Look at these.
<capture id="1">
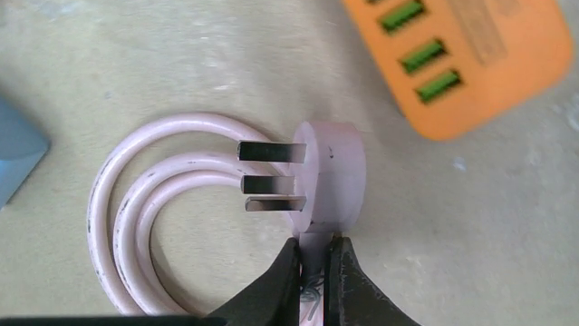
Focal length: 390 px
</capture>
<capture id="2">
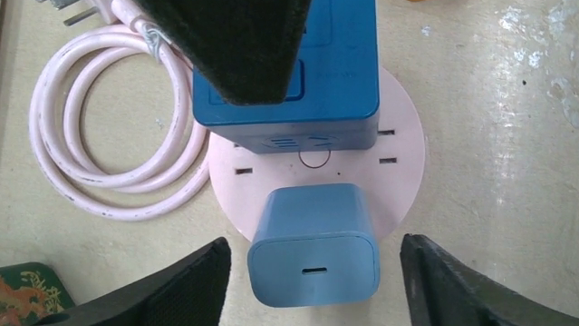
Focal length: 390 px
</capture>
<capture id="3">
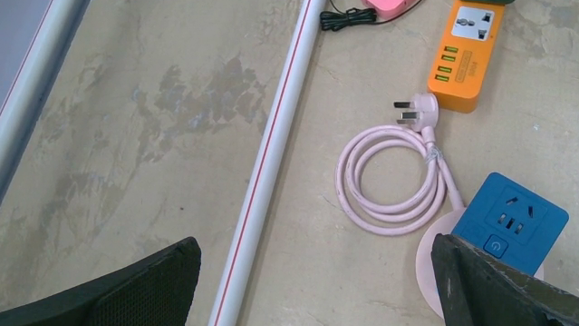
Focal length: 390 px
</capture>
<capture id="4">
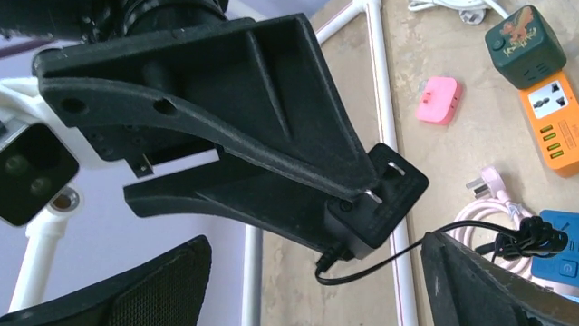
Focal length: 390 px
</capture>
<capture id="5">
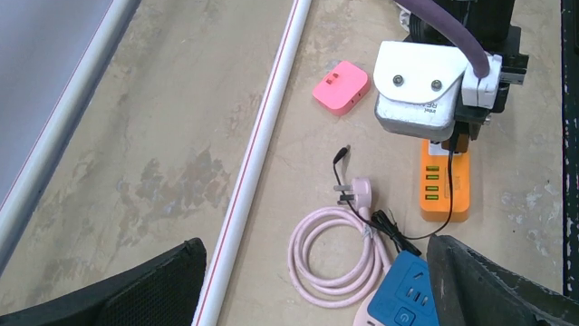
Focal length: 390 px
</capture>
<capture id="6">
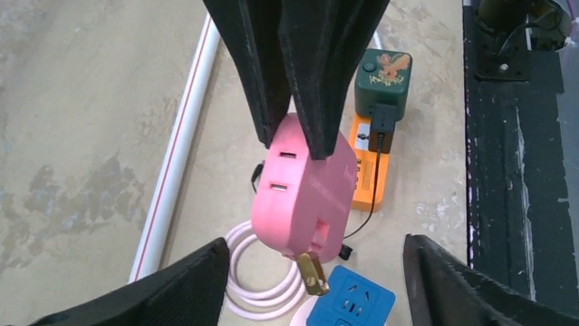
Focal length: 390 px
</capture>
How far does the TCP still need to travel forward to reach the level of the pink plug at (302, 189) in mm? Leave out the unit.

10

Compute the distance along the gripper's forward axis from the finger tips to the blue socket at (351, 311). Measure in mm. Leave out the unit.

53

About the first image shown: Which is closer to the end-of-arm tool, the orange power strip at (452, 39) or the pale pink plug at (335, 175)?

pale pink plug

